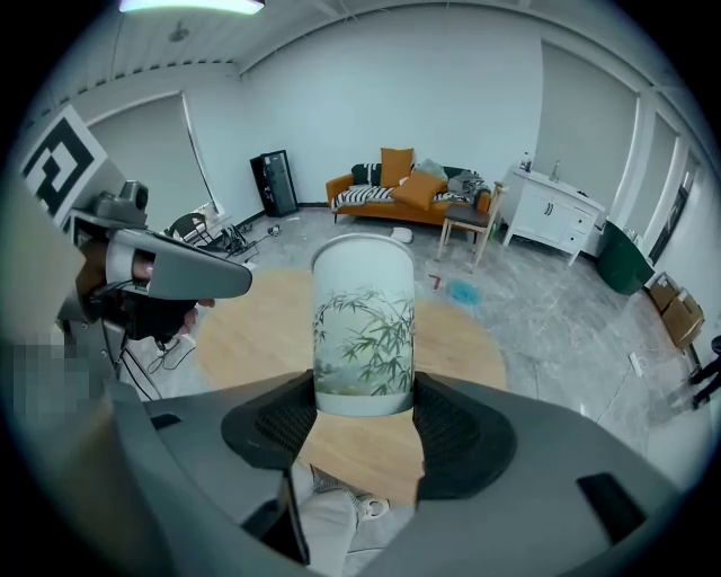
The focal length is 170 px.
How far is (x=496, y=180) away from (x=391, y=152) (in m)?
1.251

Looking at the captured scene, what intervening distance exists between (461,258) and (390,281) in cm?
156.7

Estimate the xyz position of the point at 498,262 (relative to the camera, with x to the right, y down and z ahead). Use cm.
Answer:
(123.1, -26.4, 131.5)

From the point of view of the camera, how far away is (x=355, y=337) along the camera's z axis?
0.238 feet

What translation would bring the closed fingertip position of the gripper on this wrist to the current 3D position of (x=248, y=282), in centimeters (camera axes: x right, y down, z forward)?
(-9.2, -6.0, 2.2)

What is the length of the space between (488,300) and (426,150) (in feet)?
5.806

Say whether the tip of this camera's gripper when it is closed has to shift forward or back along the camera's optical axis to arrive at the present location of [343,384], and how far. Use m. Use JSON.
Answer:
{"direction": "back", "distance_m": 0.038}

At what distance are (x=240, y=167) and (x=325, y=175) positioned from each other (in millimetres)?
1472

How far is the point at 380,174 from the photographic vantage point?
1887 millimetres

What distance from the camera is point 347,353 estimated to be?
0.072 meters

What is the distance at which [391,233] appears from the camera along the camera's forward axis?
1.751 meters

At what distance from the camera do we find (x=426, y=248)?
1516 mm

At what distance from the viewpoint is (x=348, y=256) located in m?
0.086

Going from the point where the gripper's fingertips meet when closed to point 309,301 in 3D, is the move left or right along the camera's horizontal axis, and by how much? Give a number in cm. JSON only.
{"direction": "left", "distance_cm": 17.4}

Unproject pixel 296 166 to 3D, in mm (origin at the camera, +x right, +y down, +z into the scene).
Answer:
(-1069, -1971, 2233)

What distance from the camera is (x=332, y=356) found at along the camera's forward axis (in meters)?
0.074

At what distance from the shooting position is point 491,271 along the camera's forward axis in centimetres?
123.3

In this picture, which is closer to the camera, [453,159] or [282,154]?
[453,159]

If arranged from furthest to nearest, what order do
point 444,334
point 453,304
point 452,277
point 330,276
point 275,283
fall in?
point 452,277 > point 453,304 > point 275,283 > point 444,334 > point 330,276

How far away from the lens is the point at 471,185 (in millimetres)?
1410

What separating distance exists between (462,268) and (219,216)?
10.954 feet

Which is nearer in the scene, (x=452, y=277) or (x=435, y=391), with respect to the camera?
(x=435, y=391)

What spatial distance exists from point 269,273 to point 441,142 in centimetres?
215.6

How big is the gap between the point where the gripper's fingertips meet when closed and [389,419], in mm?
283

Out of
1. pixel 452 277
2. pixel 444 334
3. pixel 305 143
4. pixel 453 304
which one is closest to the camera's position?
pixel 444 334

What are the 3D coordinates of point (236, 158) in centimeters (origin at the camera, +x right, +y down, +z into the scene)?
(-205.2, -211.7, 191.3)

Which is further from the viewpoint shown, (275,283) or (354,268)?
(275,283)
